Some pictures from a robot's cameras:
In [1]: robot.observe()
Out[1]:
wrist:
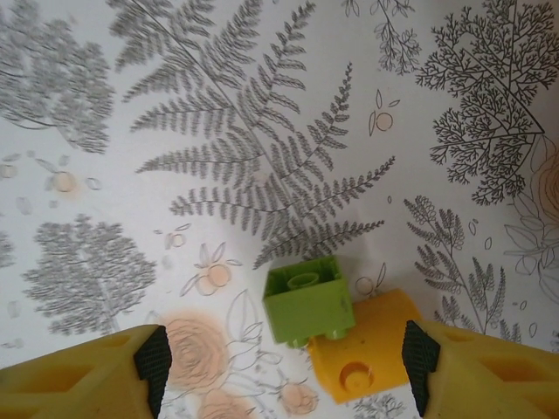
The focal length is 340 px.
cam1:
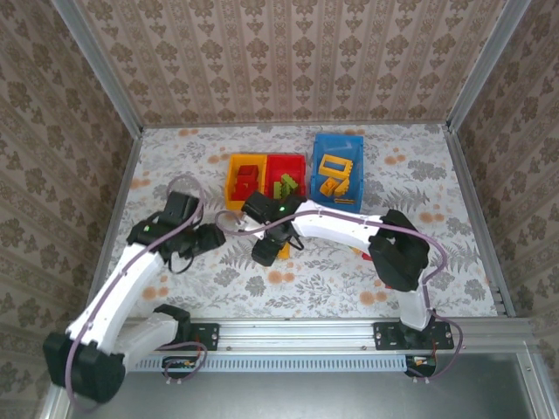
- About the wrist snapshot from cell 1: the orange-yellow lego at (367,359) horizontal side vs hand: Right
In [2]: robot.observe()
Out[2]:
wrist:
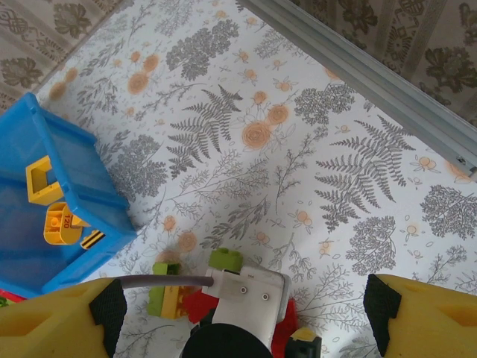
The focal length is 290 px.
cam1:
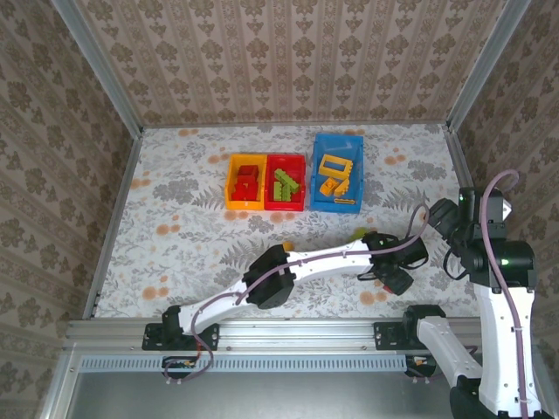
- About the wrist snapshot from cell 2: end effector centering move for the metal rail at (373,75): Right by 7in and up by 1in
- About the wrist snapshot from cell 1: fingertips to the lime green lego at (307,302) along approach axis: 1in
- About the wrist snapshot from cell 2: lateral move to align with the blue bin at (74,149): Left by 9in
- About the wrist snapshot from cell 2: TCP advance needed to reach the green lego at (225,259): 8in
